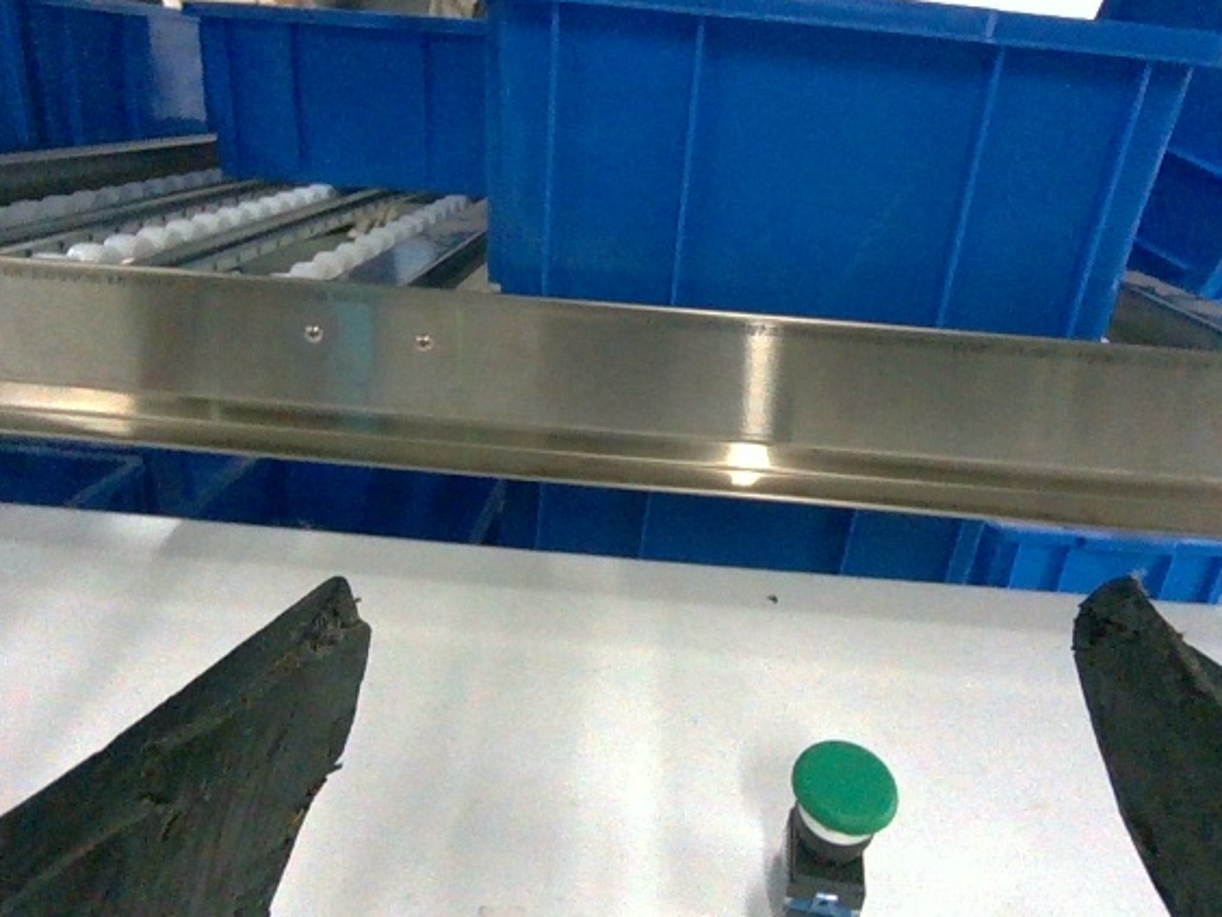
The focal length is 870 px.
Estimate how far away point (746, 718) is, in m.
0.429
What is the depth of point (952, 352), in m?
0.419
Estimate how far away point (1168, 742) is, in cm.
8.4
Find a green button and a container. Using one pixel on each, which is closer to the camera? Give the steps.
Green button: at (841, 785), depth ≈ 30.9 cm
Container: at (313, 92), depth ≈ 87.9 cm
Comparison: 30.9 < 87.9
Closer: green button
